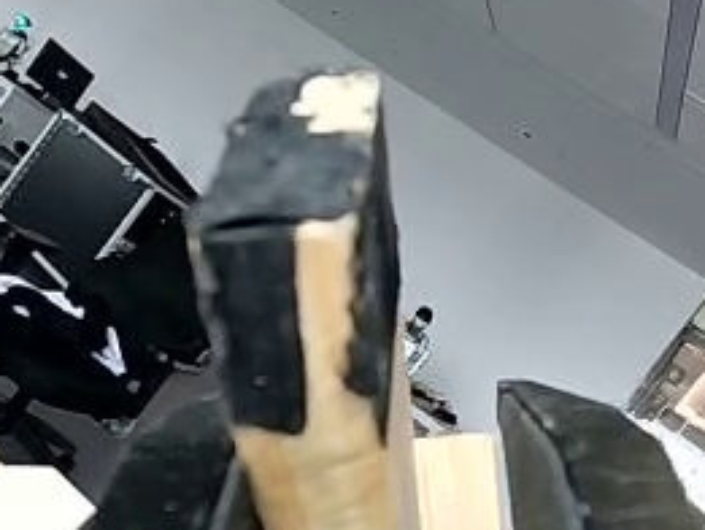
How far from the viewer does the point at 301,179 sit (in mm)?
61

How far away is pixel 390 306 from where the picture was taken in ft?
0.225

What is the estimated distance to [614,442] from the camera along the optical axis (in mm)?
69

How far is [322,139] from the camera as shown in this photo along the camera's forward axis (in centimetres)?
6.6

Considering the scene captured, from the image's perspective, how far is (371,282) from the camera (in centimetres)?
6.2

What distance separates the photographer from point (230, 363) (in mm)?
63

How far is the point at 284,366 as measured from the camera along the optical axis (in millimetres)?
63

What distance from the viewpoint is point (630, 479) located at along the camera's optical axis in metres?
0.064

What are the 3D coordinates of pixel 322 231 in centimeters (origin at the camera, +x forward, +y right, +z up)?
(5.8, -0.2, 0.2)

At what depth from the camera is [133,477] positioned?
7.0 centimetres
